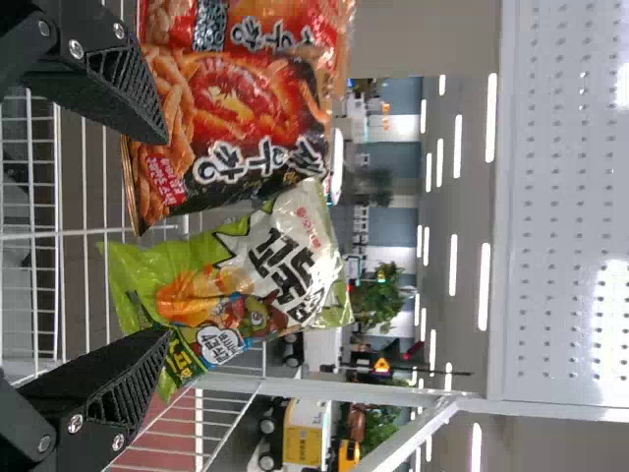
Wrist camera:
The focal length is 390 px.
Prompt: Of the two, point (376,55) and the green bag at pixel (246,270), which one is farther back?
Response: point (376,55)

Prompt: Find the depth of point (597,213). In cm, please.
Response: 38.1

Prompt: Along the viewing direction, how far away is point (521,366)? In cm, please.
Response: 39.7

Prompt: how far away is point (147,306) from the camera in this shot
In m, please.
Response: 0.344

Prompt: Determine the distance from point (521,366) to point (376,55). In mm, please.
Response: 1782

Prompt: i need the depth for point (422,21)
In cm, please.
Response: 154.5

